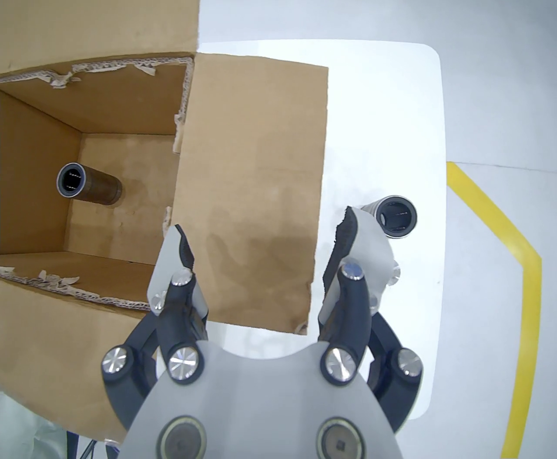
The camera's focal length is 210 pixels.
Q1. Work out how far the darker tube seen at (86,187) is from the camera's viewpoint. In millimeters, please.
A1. 278 millimeters

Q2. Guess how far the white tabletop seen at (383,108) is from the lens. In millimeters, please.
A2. 317 millimeters

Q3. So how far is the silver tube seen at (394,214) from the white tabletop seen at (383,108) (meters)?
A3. 0.180 meters

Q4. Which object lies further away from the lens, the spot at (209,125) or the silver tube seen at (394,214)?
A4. the silver tube seen at (394,214)

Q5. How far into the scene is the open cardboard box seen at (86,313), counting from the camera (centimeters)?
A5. 16.8 centimeters

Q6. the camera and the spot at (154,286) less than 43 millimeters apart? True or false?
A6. false

